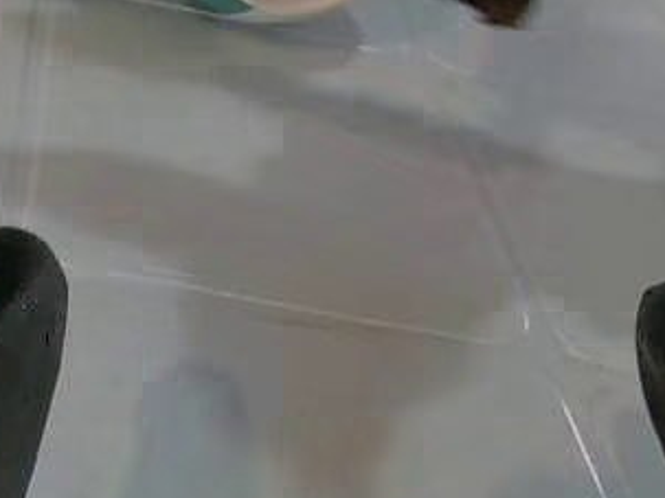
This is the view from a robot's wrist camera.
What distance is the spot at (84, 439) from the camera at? 5.6 inches
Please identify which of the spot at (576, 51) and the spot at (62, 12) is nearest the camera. the spot at (62, 12)
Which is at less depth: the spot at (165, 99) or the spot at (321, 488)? the spot at (321, 488)
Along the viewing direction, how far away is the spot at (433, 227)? 8.1 inches
